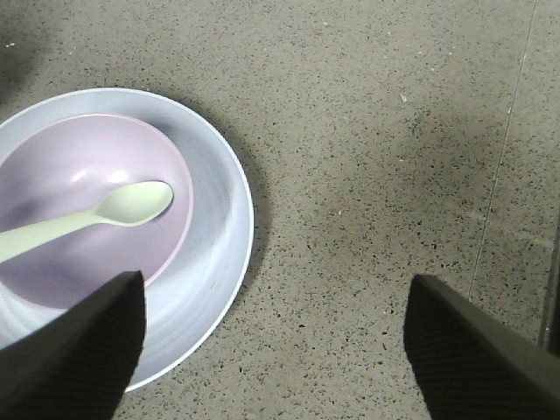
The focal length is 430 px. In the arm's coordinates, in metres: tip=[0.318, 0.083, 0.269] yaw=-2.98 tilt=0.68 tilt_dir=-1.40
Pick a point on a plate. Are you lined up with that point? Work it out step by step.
Plate: at (218, 220)
Spot straight below the gripper: (275, 323)
Error right in the image ≈ -0.044 m
Error up in the image ≈ 0.075 m
Image right, in the arm's axes = (cos(yaw), sin(yaw)) = (cos(-2.98), sin(-2.98)) = (-0.987, -0.161)
Image up, in the arm's axes = (-sin(yaw), cos(yaw)) = (0.161, -0.987)
Move = error right × image right + error up × image up = -0.044 × (-0.987, -0.161) + 0.075 × (0.161, -0.987) = (0.056, -0.067) m
Target = tip + move = (0.318, 0.083) + (0.056, -0.067) = (0.374, 0.016) m
Length of the move = √(0.056² + (-0.067)²) = 0.087 m
Lined up (within 0.02 m)? 0.087 ≥ 0.02, so no
